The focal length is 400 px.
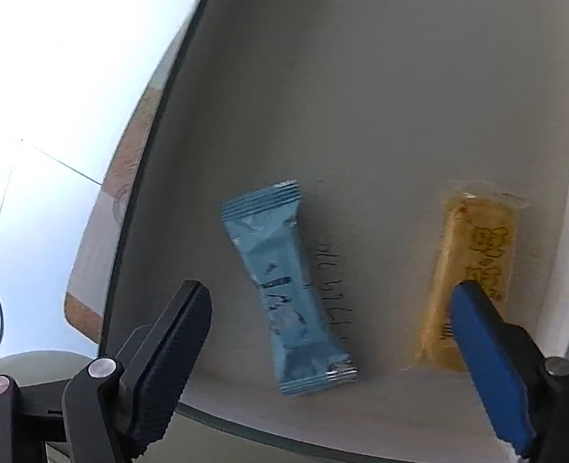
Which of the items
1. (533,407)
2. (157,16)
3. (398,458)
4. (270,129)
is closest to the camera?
(533,407)

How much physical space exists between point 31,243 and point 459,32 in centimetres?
99.3

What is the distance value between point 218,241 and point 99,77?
0.82 metres

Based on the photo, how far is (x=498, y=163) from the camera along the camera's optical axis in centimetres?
17.2

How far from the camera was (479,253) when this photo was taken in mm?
159

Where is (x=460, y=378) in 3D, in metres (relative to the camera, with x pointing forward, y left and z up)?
(0.174, -0.084, -0.075)

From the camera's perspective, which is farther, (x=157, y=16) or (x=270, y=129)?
(x=157, y=16)

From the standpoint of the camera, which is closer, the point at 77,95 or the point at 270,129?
the point at 270,129

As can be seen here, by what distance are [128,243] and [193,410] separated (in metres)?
0.08

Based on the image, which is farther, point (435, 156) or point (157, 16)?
point (157, 16)

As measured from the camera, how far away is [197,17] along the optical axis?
0.16 meters

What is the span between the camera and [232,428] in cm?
15.9

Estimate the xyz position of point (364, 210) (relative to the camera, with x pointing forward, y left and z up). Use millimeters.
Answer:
(180, -37, 9)

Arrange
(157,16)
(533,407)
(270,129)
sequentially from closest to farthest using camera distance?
(533,407) → (270,129) → (157,16)

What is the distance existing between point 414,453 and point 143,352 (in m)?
0.14

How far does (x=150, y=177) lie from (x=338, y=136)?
0.09 meters

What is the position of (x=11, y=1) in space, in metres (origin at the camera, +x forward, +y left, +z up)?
(0.864, 0.884, 0.662)

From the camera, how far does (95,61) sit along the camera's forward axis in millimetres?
808

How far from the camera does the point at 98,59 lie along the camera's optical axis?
807 millimetres

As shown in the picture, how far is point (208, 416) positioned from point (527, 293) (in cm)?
16.2

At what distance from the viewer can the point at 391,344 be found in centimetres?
17.7

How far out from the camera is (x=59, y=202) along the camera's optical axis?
0.83 m

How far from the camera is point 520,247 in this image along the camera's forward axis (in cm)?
17.1
